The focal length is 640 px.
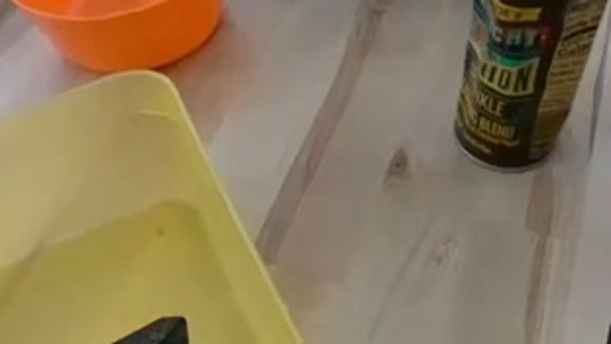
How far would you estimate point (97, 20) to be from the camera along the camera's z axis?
1.022ft

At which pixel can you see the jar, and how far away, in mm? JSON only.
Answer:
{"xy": [529, 38], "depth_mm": 233}

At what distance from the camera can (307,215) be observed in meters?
0.282

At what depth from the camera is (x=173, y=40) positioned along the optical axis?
34.0 centimetres

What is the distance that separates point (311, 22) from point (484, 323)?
0.202m

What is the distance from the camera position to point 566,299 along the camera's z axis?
242 mm

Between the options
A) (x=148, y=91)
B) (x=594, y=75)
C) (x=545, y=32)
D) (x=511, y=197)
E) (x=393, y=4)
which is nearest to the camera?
(x=545, y=32)

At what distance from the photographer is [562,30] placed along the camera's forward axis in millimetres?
229

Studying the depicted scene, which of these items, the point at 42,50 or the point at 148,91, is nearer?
the point at 148,91

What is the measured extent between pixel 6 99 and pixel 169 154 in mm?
130

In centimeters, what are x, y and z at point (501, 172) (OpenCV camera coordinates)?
(9.0, 0.0, 28.6)

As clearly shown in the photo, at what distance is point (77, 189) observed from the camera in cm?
27.4

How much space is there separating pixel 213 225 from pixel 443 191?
0.102 metres

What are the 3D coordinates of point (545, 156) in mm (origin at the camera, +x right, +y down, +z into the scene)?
(111, -7, 290)

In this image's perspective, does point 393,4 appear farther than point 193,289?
Yes

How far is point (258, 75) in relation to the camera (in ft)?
1.128

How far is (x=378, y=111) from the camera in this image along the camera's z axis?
12.57 inches

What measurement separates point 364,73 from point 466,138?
7.4cm
